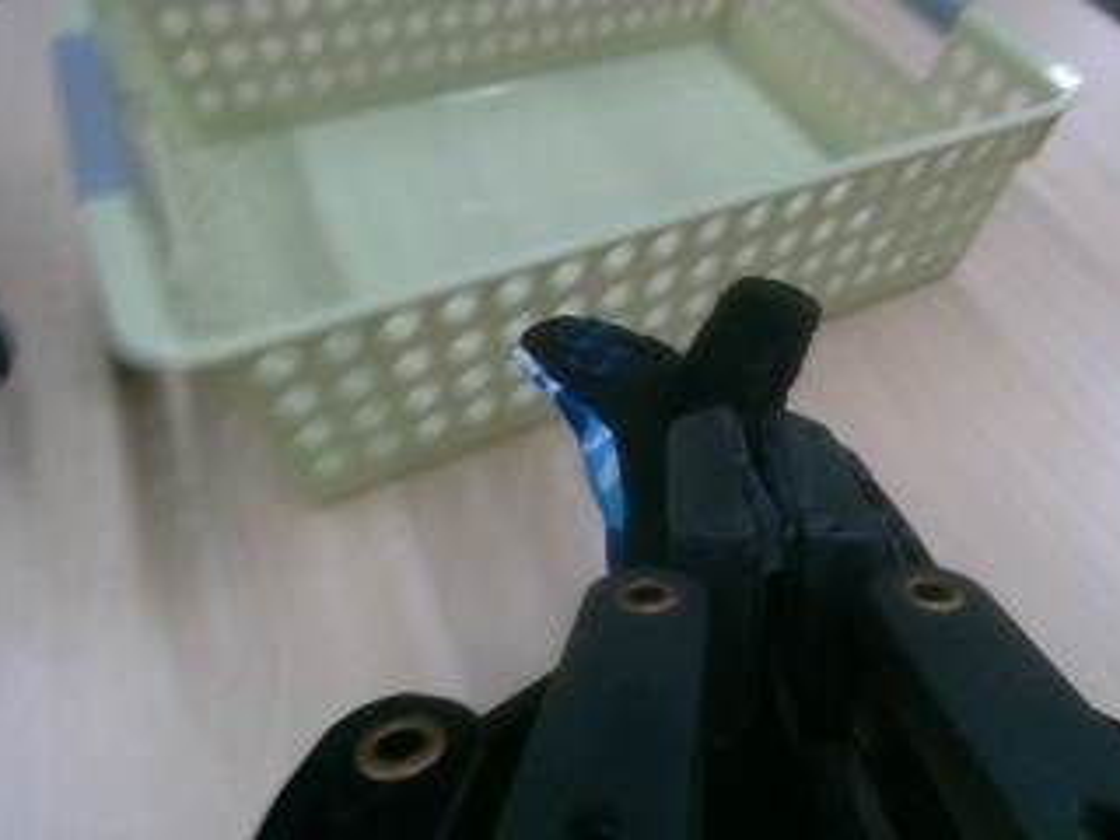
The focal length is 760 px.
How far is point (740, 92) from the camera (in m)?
0.382
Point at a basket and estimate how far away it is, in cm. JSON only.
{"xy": [390, 176], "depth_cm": 32.3}
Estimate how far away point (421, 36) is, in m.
0.333
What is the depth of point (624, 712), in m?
0.056
